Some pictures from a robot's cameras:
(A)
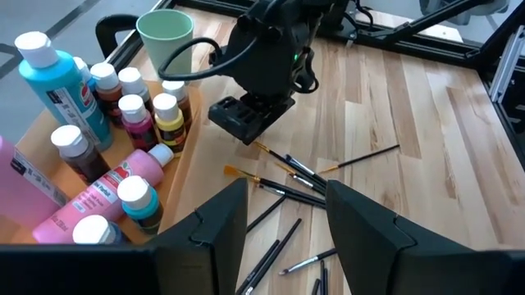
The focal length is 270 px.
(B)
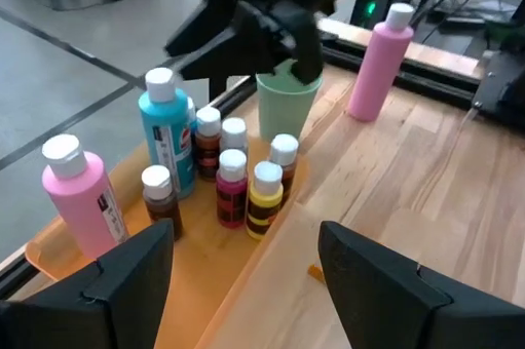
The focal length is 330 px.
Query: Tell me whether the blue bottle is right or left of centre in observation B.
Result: Left.
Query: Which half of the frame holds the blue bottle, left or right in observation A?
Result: Left.
